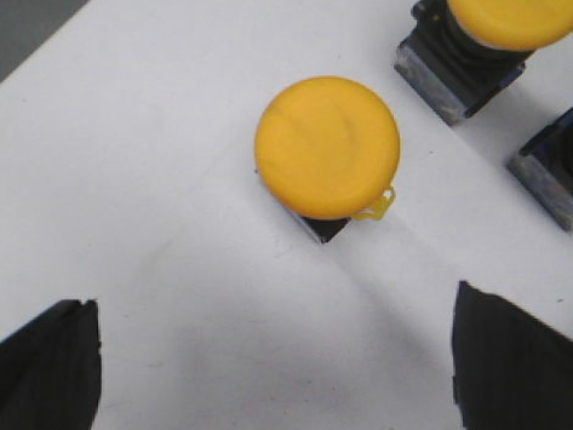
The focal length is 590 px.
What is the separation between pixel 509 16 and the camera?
0.155 m

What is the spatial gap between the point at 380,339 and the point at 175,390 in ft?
0.252

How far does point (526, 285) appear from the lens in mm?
221

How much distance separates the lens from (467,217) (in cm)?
22.4

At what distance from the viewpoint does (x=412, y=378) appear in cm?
21.7

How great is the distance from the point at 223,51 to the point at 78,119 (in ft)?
0.206

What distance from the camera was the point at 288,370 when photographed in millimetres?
218

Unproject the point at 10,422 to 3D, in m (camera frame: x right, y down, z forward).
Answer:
(-0.036, 0.027, 0.079)

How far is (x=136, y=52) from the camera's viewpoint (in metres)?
0.233

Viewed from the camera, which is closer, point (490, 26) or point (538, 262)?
point (490, 26)

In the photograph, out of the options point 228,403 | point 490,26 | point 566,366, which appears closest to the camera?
point 566,366

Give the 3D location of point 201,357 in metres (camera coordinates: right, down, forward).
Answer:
(-0.031, 0.052, 0.218)

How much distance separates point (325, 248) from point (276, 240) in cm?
1.8

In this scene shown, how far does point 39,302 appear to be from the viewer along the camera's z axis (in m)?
0.221

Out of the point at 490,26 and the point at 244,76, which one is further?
the point at 244,76

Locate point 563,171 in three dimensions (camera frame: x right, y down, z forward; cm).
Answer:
(8.9, -1.4, 19.3)

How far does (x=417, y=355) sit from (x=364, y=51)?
0.384 feet

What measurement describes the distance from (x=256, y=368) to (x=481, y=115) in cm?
12.8

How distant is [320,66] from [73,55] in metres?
0.098

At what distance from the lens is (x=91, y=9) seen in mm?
236

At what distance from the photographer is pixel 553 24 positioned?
155 mm

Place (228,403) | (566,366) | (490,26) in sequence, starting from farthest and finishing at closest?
1. (228,403)
2. (490,26)
3. (566,366)

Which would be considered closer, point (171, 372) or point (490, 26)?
point (490, 26)
